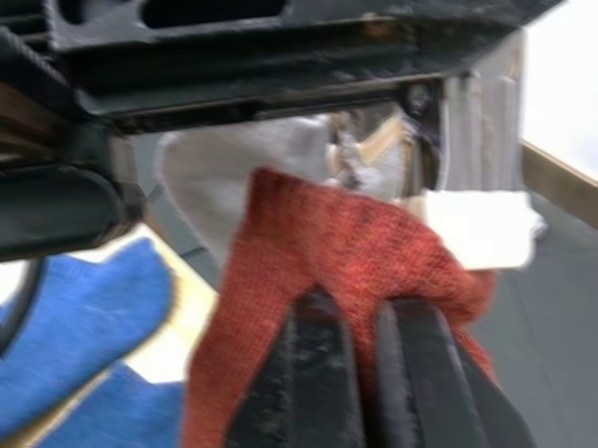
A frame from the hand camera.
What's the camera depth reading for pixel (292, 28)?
7.6 centimetres
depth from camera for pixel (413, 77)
9.1 centimetres
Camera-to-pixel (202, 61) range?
7.9 centimetres
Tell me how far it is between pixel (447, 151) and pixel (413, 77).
2.0 centimetres
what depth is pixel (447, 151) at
10.6 centimetres
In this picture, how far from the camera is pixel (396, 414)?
6.7 centimetres
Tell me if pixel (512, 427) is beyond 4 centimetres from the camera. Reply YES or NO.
YES
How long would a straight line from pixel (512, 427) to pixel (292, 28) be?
5.5 centimetres
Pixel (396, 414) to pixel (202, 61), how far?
5.1 centimetres
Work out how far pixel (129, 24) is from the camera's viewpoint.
7.0 centimetres
